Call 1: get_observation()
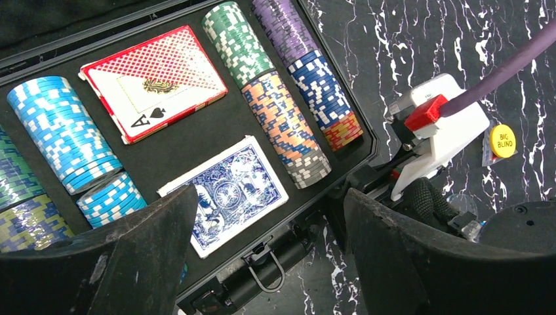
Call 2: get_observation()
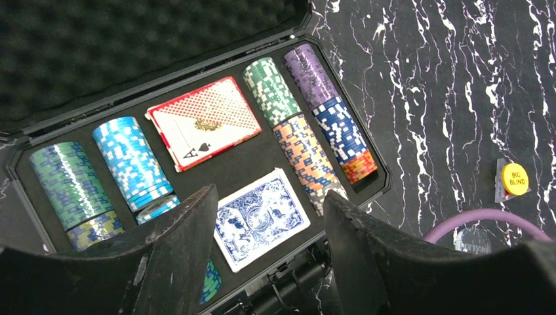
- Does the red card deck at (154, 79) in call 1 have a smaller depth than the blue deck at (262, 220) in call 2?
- yep
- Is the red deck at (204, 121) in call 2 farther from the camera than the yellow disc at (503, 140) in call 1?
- nope
